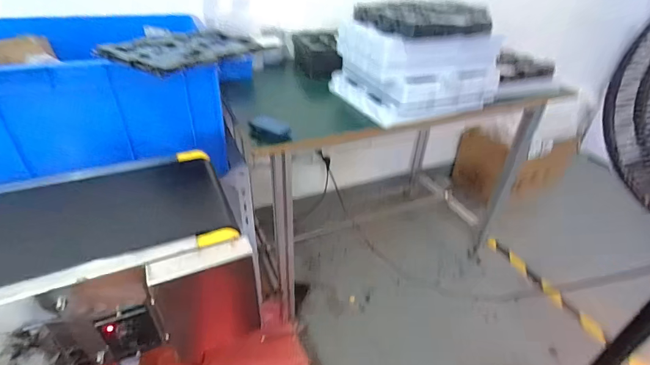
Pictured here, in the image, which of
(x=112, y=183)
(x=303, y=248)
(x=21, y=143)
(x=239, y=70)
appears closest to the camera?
(x=21, y=143)

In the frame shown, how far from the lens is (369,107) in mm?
851

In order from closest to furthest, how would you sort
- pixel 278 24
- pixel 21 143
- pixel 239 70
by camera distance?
pixel 21 143 < pixel 239 70 < pixel 278 24

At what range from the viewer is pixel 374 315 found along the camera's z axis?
3.999 ft

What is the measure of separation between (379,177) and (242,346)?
971 mm

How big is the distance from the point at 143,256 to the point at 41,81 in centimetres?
40.1

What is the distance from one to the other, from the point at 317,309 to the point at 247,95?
76.8 centimetres

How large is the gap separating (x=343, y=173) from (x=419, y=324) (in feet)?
2.479

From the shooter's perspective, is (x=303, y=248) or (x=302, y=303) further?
(x=303, y=248)

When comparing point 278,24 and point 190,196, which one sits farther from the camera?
point 278,24

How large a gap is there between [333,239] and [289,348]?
0.458 meters

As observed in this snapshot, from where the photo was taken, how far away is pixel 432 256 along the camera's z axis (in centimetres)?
137.2

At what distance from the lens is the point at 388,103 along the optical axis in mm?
826

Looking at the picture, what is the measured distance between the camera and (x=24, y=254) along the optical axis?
2.417 ft

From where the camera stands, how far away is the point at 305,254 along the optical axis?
141.1cm

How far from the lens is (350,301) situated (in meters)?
1.255

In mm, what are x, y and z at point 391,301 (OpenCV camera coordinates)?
(248, 444, 1301)

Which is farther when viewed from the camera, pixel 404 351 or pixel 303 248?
pixel 303 248

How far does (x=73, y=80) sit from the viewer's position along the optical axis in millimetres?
608

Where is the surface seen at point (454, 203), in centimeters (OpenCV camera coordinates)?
(56.7, 9.2, 152.0)

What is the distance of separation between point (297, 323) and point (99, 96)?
88.3 cm

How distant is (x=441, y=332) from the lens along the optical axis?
124.0cm

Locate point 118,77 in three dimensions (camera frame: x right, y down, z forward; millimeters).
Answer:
(-378, -192, 637)
